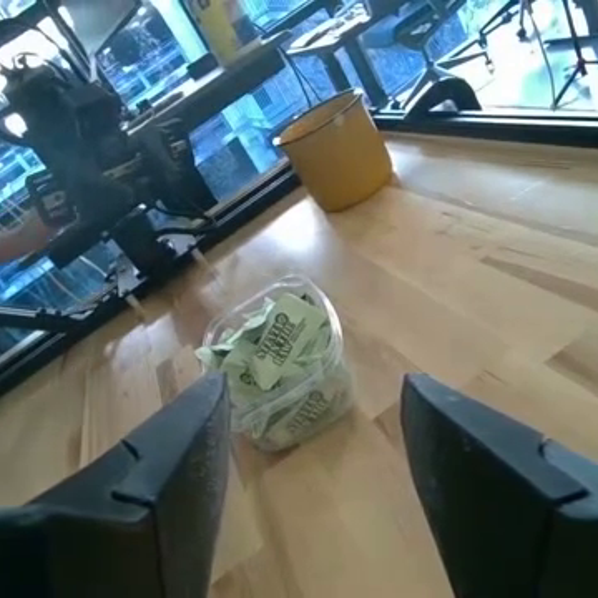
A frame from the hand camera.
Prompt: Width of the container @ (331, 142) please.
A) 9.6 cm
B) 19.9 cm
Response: A) 9.6 cm

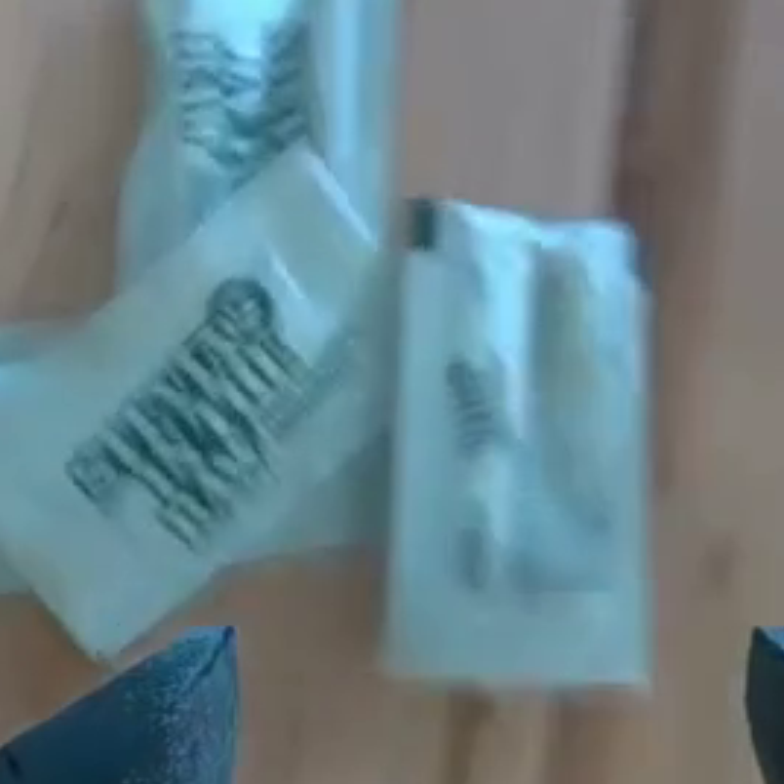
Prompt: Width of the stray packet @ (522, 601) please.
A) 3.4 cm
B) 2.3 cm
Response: A) 3.4 cm

